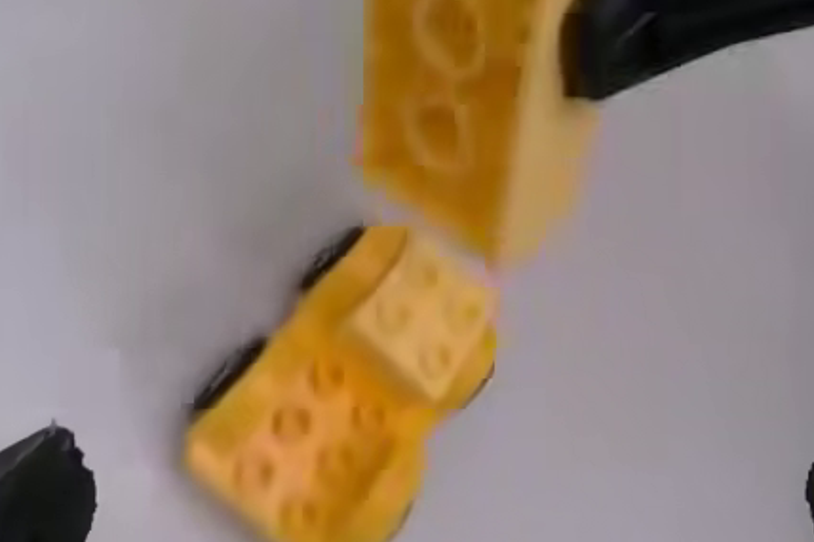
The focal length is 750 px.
### how far left-right is the held block at <451, 73> relative to the hand
Report lengths in meters.
Right by 0.001 m

### find the forward offset of the lighter yellow block at <425, 318> from the fingertips along the approach axis
Report lengths in meters.
0.103 m

### How far do I need to slide sideways to line up with the lighter yellow block at <425, 318>? Report lengths in meters.
Left by 0.005 m

### From the tips of the fingers, how far forward along the approach axis is the held block at <451, 73>? Report lengths in meters.
0.028 m

